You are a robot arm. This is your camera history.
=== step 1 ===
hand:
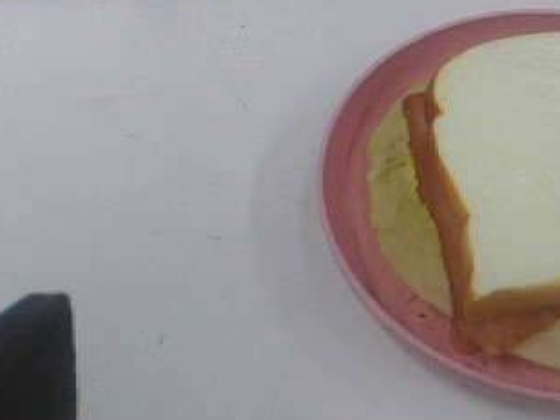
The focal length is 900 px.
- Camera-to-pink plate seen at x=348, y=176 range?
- Around 421 millimeters
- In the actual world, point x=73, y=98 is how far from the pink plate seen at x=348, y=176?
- Around 168 millimeters
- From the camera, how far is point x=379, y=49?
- Around 491 millimeters
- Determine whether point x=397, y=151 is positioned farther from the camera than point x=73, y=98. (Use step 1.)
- No
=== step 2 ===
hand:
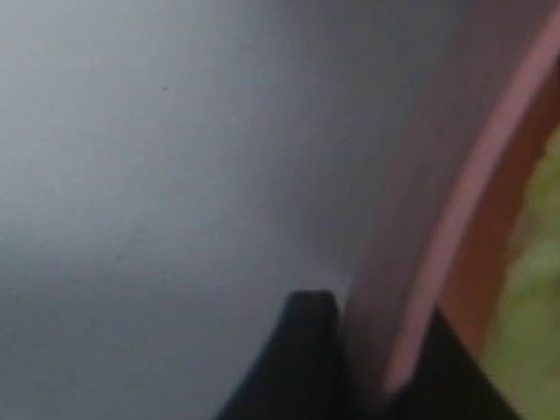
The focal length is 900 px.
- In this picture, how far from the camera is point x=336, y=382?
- Around 98 millimeters
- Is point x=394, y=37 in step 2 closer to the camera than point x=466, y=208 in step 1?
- Yes
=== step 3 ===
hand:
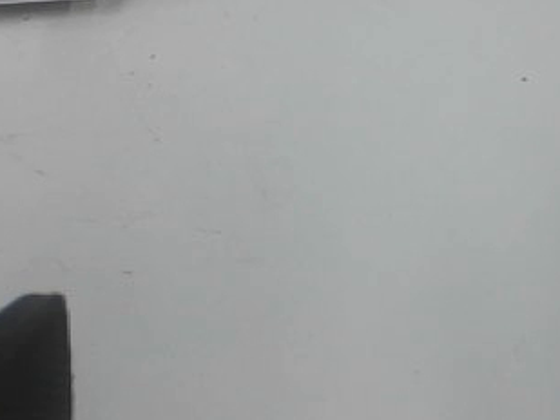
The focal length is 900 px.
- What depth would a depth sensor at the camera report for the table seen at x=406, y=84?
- Around 487 millimeters
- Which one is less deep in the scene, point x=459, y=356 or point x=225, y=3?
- Point x=459, y=356
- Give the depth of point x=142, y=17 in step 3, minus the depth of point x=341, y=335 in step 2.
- 435 millimeters
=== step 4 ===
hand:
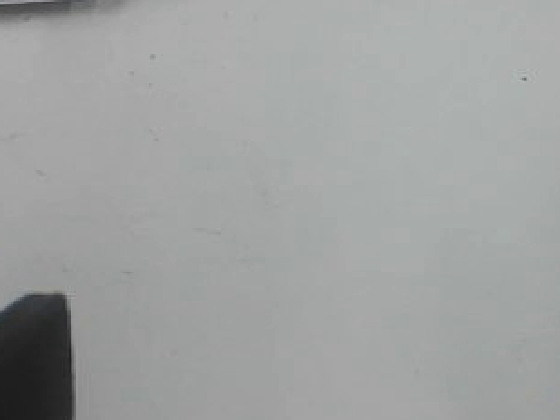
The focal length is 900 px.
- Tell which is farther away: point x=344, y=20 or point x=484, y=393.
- Point x=344, y=20
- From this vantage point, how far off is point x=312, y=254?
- Around 429 millimeters
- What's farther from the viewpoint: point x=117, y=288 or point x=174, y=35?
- Point x=174, y=35
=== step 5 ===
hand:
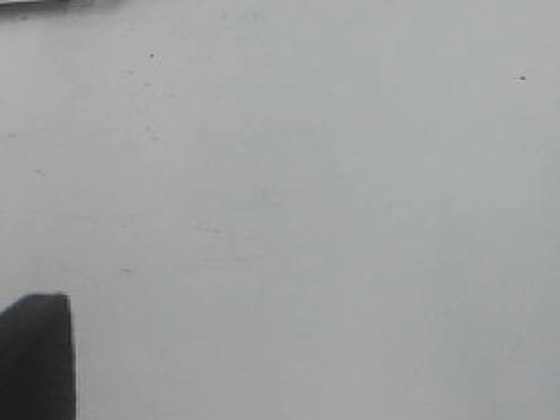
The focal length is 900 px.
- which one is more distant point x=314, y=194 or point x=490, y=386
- Point x=314, y=194
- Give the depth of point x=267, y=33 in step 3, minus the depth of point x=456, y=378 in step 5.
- 136 millimeters
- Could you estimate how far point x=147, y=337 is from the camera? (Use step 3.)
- Around 413 millimeters
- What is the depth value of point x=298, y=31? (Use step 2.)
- Around 211 millimeters
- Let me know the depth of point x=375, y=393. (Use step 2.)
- Around 95 millimeters
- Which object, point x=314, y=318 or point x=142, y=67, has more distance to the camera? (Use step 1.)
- Point x=142, y=67
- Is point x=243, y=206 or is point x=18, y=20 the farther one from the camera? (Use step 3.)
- Point x=18, y=20
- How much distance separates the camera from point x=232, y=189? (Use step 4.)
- Around 457 millimeters
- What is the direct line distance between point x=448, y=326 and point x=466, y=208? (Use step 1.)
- Around 51 millimeters
